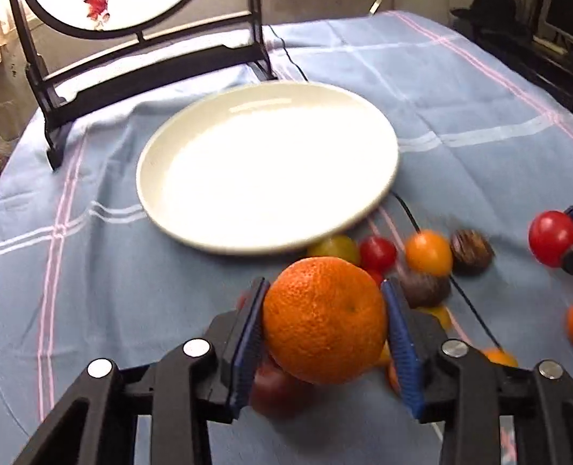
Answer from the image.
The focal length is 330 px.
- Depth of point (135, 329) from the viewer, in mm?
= 229
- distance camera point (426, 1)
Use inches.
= 39.5
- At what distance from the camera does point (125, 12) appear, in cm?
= 33.4
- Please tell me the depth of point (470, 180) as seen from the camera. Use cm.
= 29.6
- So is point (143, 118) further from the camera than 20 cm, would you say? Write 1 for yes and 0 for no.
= 1
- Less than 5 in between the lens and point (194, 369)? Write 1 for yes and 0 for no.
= 1
